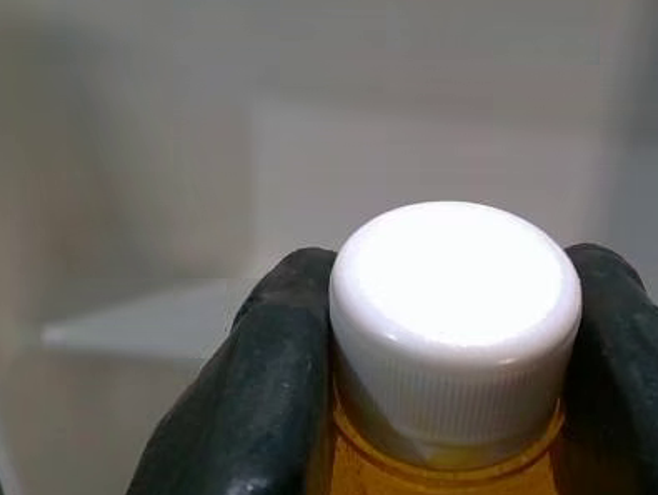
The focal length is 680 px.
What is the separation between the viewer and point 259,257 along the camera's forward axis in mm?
322

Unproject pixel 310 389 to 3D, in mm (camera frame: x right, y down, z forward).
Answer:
(-2, 14, 64)

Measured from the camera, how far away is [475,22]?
0.249 metres

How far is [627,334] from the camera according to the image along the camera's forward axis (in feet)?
0.220

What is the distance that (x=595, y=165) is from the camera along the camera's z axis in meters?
0.271

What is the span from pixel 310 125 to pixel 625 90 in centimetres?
12.8

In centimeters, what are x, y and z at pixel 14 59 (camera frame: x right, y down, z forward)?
(-12.4, -7.4, 27.3)

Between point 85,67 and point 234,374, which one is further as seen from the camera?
point 85,67

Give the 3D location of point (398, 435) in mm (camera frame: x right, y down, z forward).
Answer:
(8, 20, 72)

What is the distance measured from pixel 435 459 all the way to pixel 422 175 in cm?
22.4

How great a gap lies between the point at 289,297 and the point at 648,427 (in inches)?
1.56

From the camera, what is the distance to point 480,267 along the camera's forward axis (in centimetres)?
7.4

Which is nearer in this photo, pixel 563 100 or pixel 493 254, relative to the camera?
pixel 493 254

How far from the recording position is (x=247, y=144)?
295 mm

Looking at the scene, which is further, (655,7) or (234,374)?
(655,7)

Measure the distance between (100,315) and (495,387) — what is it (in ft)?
0.868

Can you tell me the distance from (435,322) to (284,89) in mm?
225

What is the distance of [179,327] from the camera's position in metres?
0.300

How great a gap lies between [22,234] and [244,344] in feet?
0.865

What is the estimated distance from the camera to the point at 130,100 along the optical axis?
0.953 ft

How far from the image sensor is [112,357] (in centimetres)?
29.4
